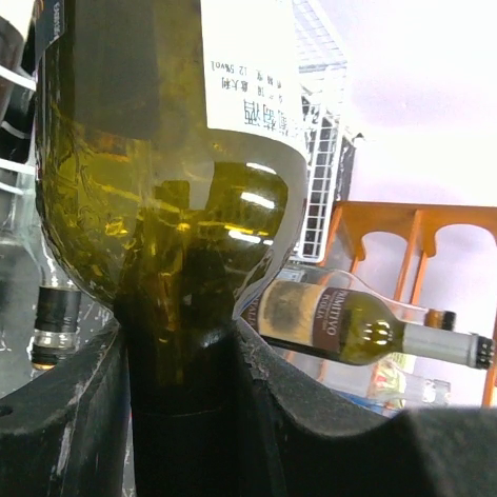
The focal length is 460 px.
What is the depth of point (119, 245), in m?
0.106
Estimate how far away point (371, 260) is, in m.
0.964
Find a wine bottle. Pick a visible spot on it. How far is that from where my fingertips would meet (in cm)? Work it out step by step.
Where the fingertips would meet: pixel (178, 311), depth ≈ 14.9 cm
Wine bottle: pixel (334, 323), depth ≈ 43.2 cm
Ahead = object depth - fingertip depth = 43.2 - 14.9 = 28.3 cm
Right of the fingertips ≈ 14.4 cm
Down from the fingertips ≈ 4.6 cm
Distance = √(ahead² + right² + down²) = √(28.3² + 14.4² + 4.6²) = 32.1 cm
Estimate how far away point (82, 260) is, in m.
0.111
